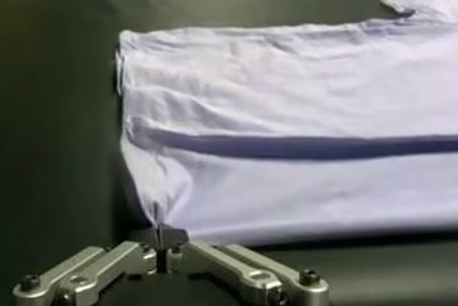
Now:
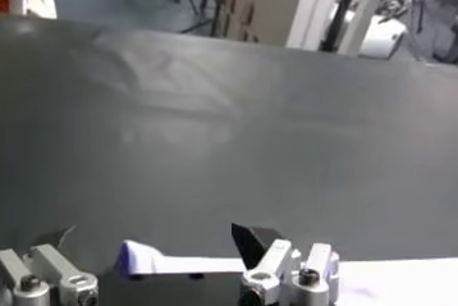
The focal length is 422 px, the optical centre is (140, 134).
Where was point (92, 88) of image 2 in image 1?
[85, 21]
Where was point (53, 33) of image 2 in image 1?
out of view
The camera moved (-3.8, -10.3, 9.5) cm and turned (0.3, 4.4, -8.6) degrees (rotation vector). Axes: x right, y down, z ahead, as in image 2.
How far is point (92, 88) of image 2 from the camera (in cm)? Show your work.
In image 1: (85, 21)
Lens distortion: small
With the camera's turn undone = (85, 21) rotated by (-0.3, -4.4, 8.6) degrees = (70, 13)
Disparity in y = 13 − 88 = -75 px
Pixels from centre = 13 − 134 = -121 px
Depth = (focal length × move down − pixels from centre × move ahead) ÷ disparity = (422 × (-10.3) − (-121) × 9.5) ÷ (-75) = (-4346.6 − (-1149.5)) ÷ (-75) = -3197.1 ÷ (-75) = 42.6 cm
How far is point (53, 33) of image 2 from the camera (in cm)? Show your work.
In image 1: out of view, so can't triangulate
Depth by eye ≈ 51.5 cm
